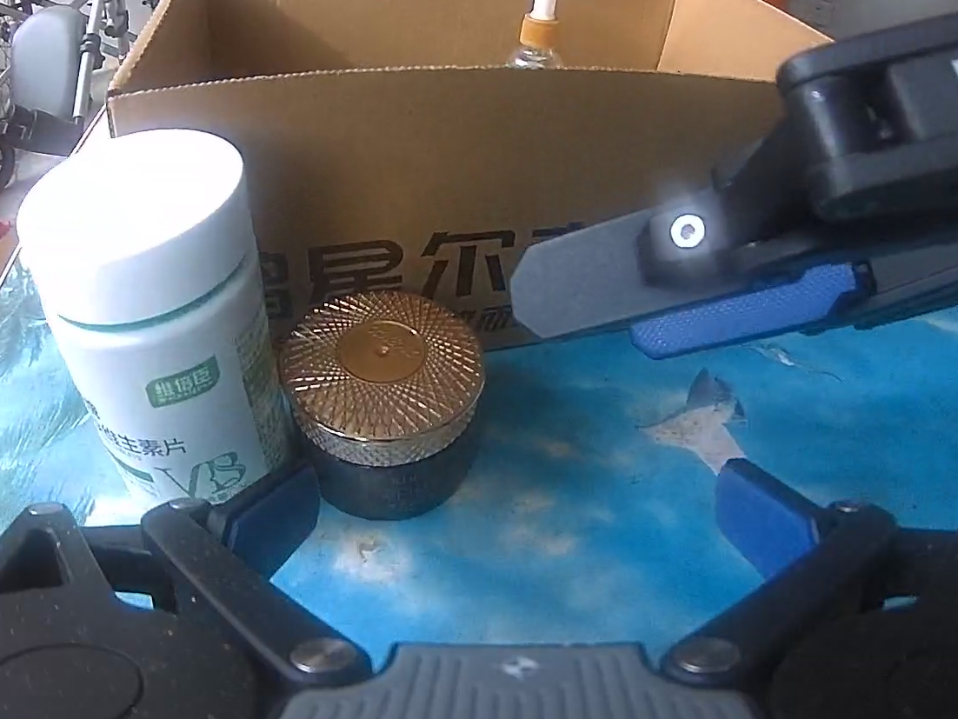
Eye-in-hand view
What's the minimum gripper opening that fits around the gold-lidded jar seen at column 382, row 375?
Answer: 53 mm
Tell me the distance from the viewpoint to the white bottle seen at column 136, row 237.
Answer: 107 mm
